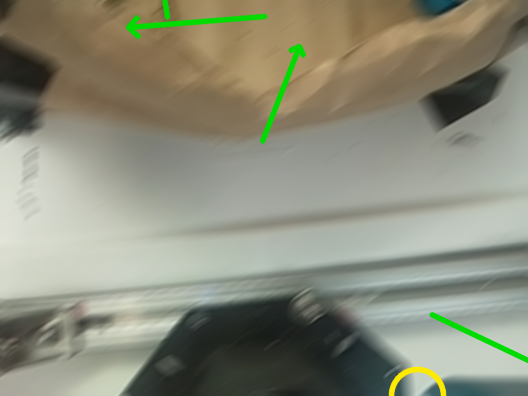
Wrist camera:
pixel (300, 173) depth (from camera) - 26.6 centimetres
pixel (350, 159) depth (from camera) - 27.0 centimetres
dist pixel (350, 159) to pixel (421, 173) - 3.8 centimetres
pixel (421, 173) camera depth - 27.3 centimetres
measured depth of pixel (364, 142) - 27.1 centimetres
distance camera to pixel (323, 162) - 26.8 centimetres
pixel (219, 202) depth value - 26.1 centimetres
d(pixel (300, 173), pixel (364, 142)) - 3.6 centimetres
